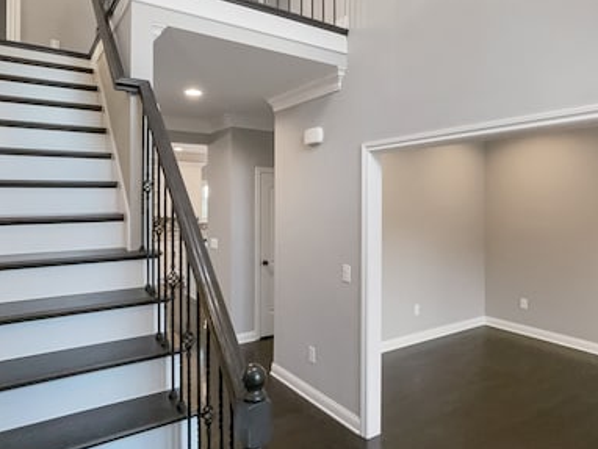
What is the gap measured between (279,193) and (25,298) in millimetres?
2432

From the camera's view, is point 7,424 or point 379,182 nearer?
point 7,424

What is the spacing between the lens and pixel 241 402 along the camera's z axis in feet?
3.96

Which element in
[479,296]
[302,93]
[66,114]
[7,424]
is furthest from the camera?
[479,296]

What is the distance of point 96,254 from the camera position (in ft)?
7.04

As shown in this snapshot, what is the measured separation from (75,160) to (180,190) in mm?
1254

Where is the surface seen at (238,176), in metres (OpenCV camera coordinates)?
(-0.72, -0.62, 5.02)

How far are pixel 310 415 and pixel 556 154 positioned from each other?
4.03 meters

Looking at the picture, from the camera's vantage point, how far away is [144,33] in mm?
2198

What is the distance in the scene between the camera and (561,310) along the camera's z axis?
16.9 ft

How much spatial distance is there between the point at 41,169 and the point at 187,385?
1.54 meters

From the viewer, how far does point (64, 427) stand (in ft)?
5.45

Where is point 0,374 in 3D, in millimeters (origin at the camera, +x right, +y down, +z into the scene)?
(-1110, 540, 1661)

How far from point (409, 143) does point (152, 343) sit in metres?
1.86

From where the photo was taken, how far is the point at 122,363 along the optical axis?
5.89 ft

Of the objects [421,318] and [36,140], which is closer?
[36,140]

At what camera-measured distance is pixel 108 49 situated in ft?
7.85

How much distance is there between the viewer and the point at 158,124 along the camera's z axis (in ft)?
6.25

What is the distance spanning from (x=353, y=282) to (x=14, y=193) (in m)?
2.27

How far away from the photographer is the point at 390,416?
3.57m

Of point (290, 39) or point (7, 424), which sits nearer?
point (7, 424)

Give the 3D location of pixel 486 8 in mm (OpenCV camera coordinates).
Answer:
(1009, -1170, 2115)

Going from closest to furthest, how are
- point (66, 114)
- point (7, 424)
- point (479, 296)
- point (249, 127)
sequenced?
point (7, 424), point (66, 114), point (249, 127), point (479, 296)
